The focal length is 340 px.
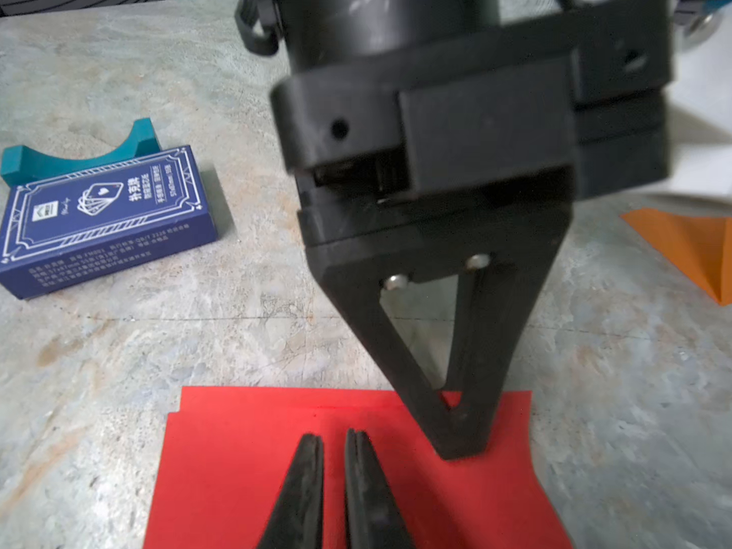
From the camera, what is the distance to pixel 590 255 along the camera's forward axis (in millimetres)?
185

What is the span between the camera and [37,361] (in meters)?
0.126

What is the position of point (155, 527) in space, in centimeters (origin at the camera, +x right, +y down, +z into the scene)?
(-6.5, 7.2, 9.9)

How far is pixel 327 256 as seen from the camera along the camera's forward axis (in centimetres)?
8.1

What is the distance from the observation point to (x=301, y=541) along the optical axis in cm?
6.1

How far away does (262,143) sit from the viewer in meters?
0.224

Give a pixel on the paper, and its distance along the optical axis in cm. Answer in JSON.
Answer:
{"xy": [255, 466], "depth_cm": 10.7}

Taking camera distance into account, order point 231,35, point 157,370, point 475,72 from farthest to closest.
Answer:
point 231,35 > point 157,370 > point 475,72

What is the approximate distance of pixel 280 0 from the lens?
0.078 metres

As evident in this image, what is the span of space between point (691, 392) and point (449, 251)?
5.11 inches

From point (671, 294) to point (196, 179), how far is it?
236mm

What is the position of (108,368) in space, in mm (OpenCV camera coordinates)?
(-105, 36, 128)

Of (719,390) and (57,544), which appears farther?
(719,390)

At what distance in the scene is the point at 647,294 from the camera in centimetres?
17.3

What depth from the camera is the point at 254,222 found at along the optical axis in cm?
18.1

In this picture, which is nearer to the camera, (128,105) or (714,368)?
(714,368)

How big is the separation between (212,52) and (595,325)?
0.360 metres

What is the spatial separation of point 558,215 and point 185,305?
14.4 cm
